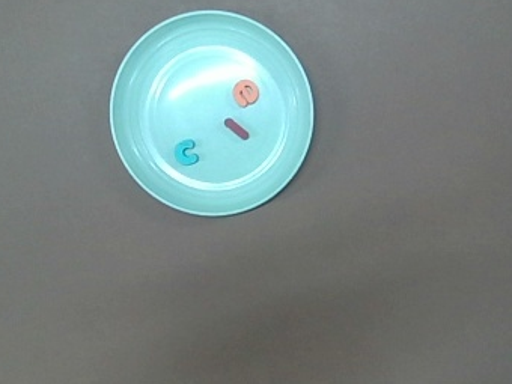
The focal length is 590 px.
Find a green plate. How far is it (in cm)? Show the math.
Location: (155, 79)
Edges: (212, 11), (212, 216)
Span in pixels = 216 − 11 = 205 px
Actual span ≈ 19.8 cm
Distance = focal length × actual span ÷ span in pixels = 590 × 19.8 ÷ 205 = 57.0 cm
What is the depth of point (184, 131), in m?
0.59
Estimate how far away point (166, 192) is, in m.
0.58
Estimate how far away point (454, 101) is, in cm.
59.4
